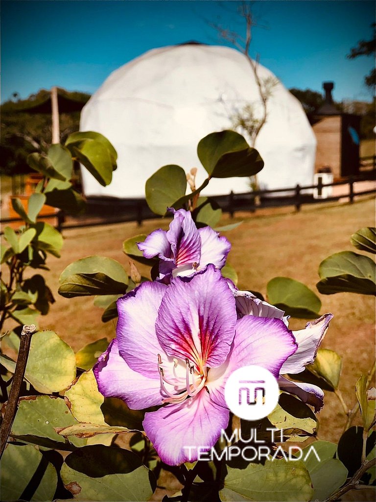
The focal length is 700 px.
| the flower petal at (197, 318) z distance from camera | 36.4 cm |
| camera range to the round leaf at (43, 418) | 41.8 cm |
| the green leaf at (90, 430) distance from viewpoint | 36.2 cm |
| camera range to the point at (42, 372) | 45.1 cm |
| more distant: the purple flower at (185, 358) or the point at (178, 254) | the point at (178, 254) |
